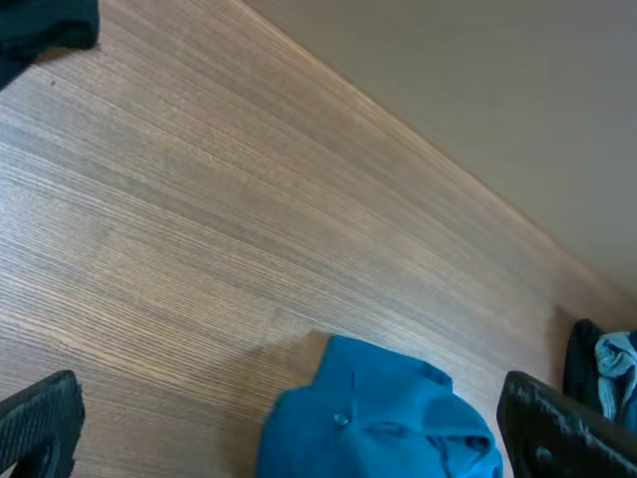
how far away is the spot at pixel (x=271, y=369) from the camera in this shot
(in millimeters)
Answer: 397 millimeters
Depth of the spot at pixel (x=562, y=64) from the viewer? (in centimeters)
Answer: 41.3 centimeters
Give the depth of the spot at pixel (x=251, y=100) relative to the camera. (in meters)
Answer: 0.437 meters
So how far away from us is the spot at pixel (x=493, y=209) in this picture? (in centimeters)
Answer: 61.9 centimeters
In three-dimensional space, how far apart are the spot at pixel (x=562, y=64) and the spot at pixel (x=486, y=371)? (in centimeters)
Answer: 35.9 centimeters
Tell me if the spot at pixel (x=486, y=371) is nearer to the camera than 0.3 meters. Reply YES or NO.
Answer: NO
